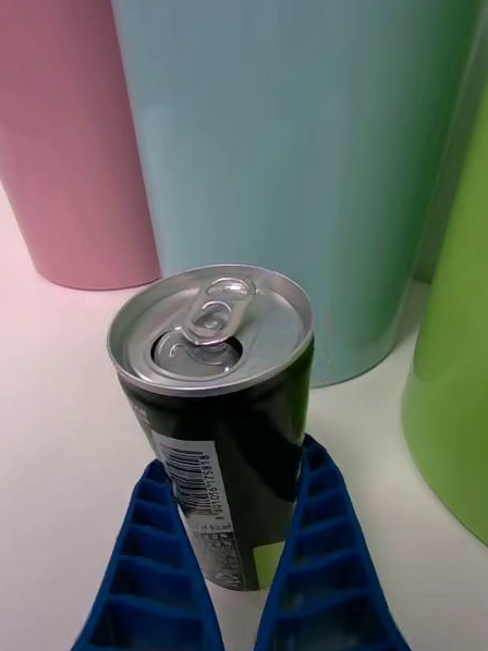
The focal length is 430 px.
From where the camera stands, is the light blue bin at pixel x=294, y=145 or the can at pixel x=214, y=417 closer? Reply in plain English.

It's the can.

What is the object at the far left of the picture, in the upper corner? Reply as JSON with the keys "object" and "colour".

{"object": "smooth rounded container", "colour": "pink"}

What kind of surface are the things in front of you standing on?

They are standing on a plain white surface.

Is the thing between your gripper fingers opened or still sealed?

Opened

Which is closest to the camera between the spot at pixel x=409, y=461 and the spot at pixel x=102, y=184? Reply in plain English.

The spot at pixel x=409, y=461 is the nearer one.

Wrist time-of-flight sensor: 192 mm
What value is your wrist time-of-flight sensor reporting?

192 mm

